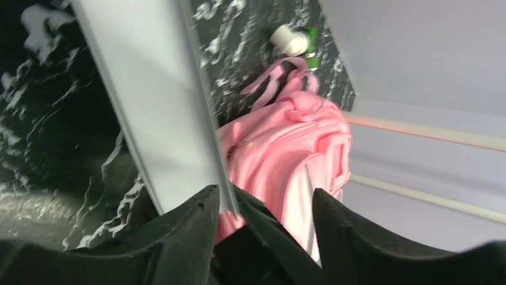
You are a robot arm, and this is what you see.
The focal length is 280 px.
lateral correction for the bag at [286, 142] ... 2.6cm right.
gripper advance to level with the bag ... 17.9cm.
